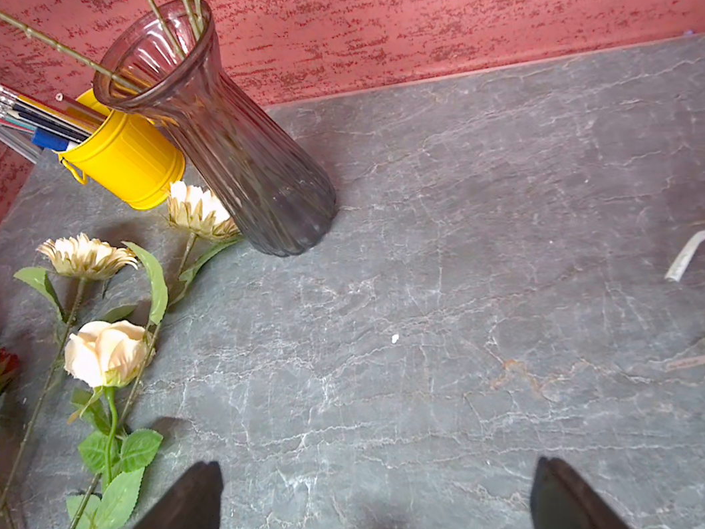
You're trying to reach the dark flared vase at (274, 187). Move left or right?
Answer: Left.
Is the gripper going to be short of the dark flared vase at (274, 187) even after moving 600 mm in the direction it points?
Answer: No.
